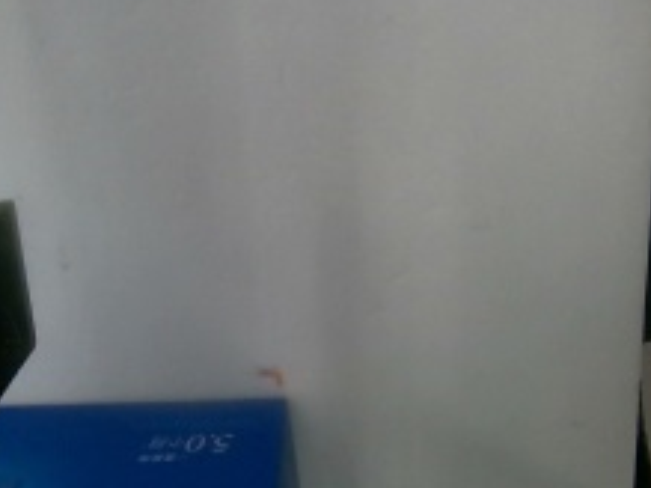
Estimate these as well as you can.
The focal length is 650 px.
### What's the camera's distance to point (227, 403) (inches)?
~10.6 in

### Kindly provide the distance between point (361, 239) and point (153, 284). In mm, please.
~84 mm

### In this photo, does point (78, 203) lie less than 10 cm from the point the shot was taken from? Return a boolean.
false

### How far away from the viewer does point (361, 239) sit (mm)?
~246 mm

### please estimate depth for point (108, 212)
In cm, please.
~24.3 cm

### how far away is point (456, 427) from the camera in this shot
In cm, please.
~27.6 cm

